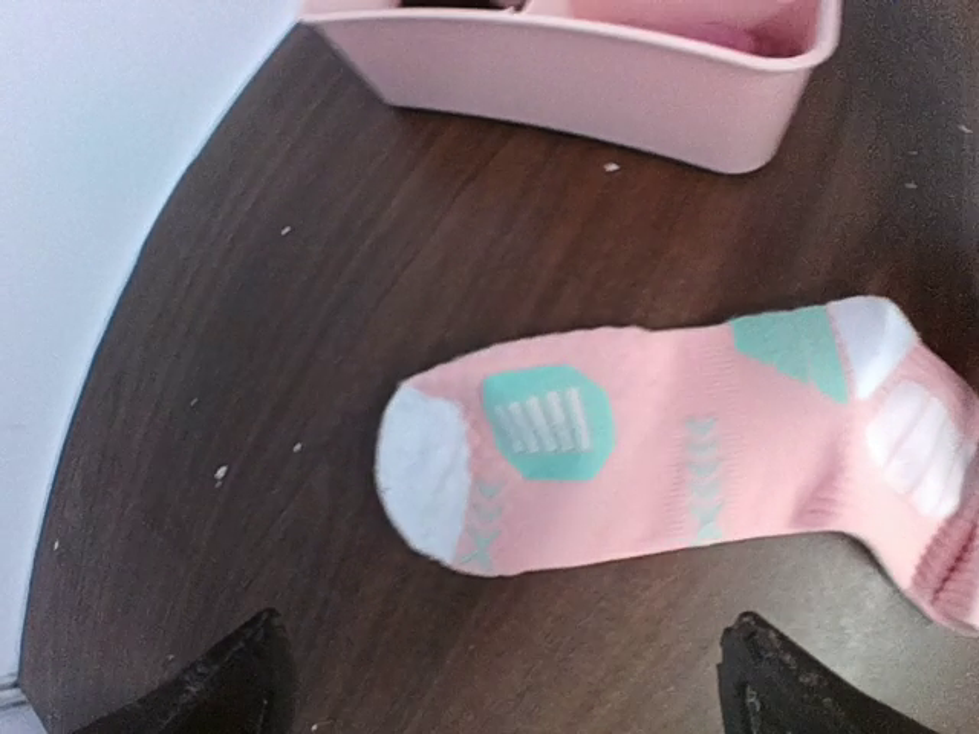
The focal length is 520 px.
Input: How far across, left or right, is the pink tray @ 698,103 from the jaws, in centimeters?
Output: I'd say 7.2 cm to the right.
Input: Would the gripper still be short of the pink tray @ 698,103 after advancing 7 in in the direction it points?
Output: No.
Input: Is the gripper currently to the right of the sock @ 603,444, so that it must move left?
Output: No.
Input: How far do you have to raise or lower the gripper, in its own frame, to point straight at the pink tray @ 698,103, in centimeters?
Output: The gripper should go 11.5 cm up.
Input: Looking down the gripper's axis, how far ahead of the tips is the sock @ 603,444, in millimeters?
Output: Close to 102 mm.
